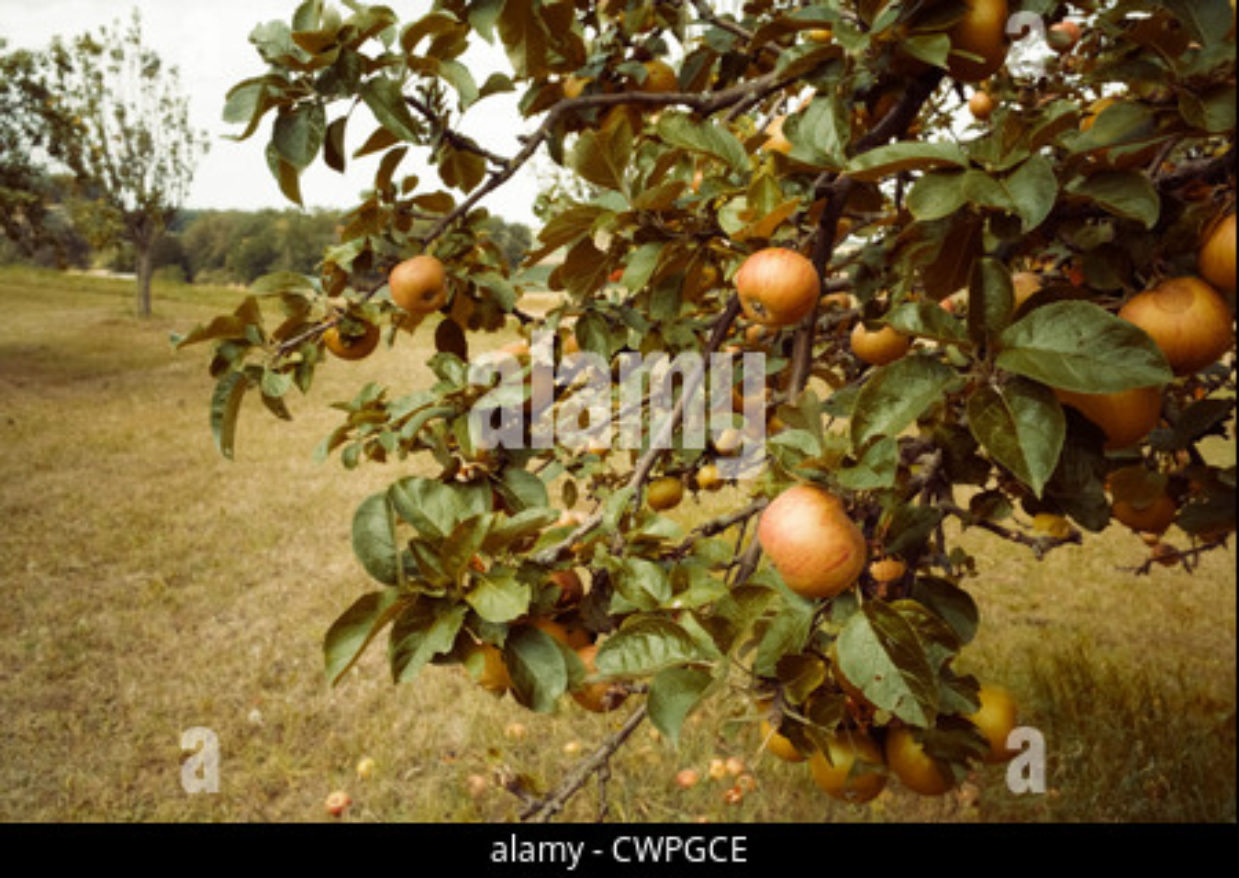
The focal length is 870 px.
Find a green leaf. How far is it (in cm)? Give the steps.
Pixel: (1083, 350)
Opposite edges: (1003, 337), (1168, 367)
Span in the image = sqrt((1168 - 1003)**2 + (367 - 337)**2) = 168 px
Physical span ~ 9.1 cm
Depth = focal length * physical span / span in the image = 870 * 9.1 / 168 = 47.1 cm
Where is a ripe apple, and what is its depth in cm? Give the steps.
Pixel: (813, 543)
Opposite edges: (780, 496), (843, 590)
Span in the image = sqrt((843 - 780)**2 + (590 - 496)**2) = 113 px
Physical span ~ 7.3 cm
Depth = focal length * physical span / span in the image = 870 * 7.3 / 113 = 56.2 cm
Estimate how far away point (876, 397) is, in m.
0.543
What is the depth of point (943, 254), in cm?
62.1
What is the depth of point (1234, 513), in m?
0.578
